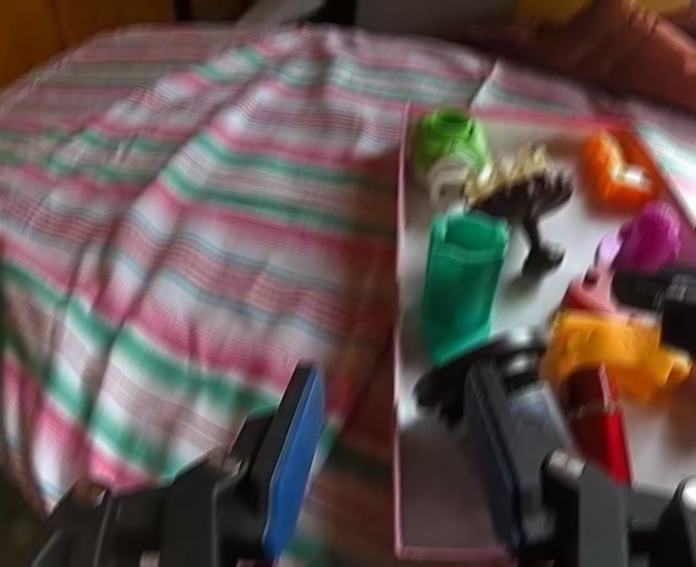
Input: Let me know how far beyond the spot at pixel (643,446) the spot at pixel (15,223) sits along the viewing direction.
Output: 0.14m
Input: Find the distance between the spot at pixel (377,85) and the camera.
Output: 0.41m
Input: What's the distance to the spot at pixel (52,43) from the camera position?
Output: 0.71m
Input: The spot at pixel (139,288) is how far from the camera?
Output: 0.26m
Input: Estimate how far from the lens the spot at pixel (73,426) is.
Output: 0.20m
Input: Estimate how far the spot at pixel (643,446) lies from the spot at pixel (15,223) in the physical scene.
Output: 0.46m
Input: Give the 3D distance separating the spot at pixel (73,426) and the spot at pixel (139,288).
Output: 0.10m
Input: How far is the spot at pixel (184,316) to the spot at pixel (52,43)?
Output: 0.86m
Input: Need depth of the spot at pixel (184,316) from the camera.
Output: 0.25m
